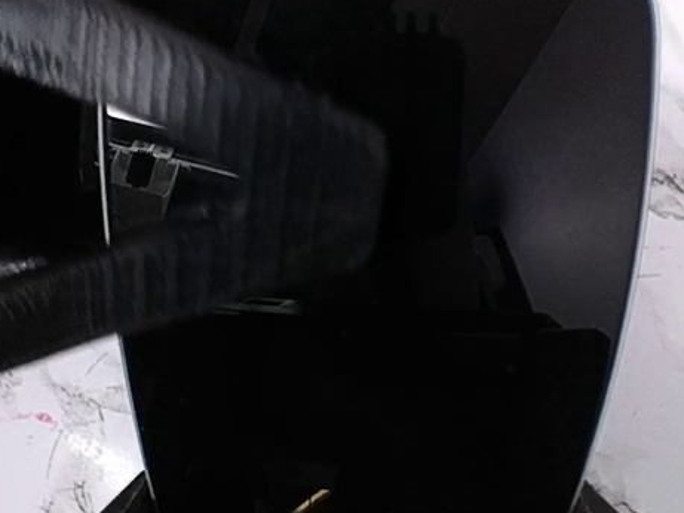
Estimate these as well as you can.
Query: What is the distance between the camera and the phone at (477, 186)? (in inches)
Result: Maybe 2.6 inches.
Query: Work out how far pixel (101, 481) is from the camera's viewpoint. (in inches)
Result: Its depth is about 6.5 inches.
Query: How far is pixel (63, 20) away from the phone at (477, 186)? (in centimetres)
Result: roughly 5.3 centimetres
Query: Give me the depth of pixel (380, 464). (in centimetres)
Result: I'd say 7.4 centimetres.
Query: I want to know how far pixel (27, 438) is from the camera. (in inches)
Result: About 6.9 inches from the camera.
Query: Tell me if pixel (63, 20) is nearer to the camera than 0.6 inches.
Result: Nope
